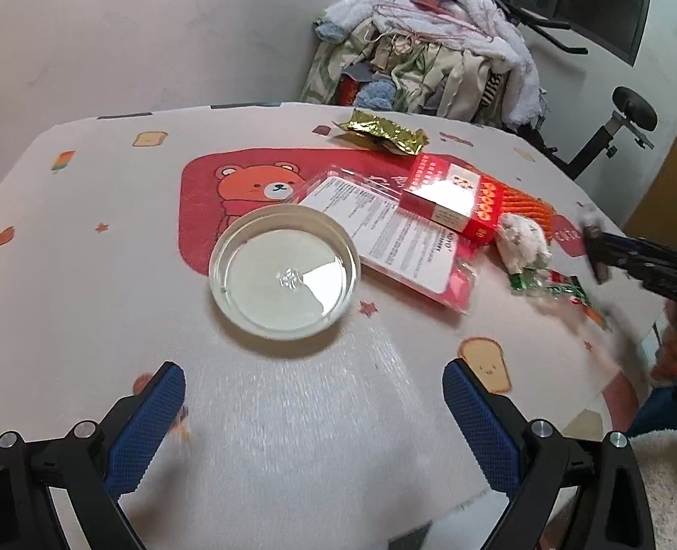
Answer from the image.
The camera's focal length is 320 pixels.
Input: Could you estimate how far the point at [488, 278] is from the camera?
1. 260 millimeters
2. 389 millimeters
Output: 1.
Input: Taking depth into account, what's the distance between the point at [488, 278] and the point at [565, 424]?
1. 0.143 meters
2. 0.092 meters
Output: 1.
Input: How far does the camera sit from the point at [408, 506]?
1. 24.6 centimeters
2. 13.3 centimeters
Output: 2.
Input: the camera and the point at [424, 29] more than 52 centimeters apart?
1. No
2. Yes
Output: 2.
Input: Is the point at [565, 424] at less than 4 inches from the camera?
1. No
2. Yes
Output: 1.
